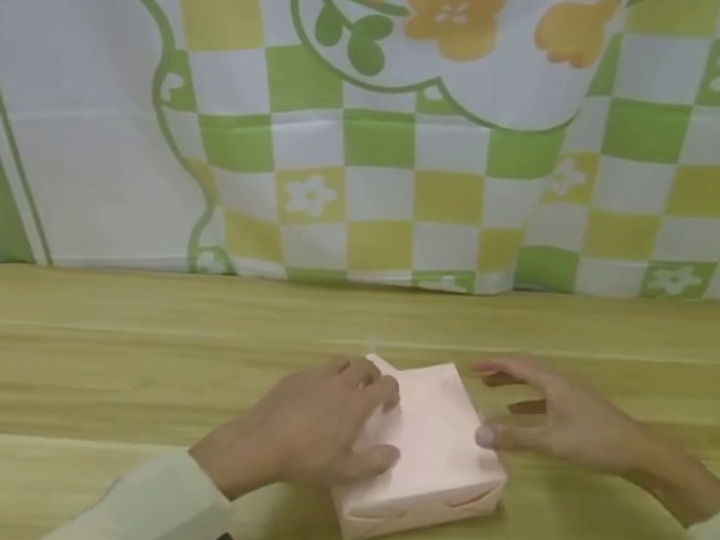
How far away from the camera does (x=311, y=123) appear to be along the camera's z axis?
63.6cm

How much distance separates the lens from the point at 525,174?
2.110 feet

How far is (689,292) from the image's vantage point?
2.513 ft

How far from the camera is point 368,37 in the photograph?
1.876 ft

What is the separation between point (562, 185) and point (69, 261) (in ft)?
1.931

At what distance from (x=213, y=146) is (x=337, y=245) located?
0.605ft

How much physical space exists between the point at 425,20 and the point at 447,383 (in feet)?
1.164

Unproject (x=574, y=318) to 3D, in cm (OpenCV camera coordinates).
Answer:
(23.5, 5.7, 72.7)

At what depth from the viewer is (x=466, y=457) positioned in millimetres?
527

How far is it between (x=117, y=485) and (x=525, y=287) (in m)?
0.527

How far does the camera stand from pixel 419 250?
2.368 ft

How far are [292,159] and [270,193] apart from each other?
0.048m

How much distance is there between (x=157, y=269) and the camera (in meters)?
0.798

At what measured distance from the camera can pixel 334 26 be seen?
57.3 centimetres

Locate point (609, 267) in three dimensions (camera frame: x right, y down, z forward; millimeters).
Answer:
(283, -4, 747)

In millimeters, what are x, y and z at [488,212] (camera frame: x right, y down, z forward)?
(135, -67, 679)

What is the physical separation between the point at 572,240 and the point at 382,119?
273 mm

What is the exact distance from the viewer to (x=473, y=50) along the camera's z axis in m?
0.560
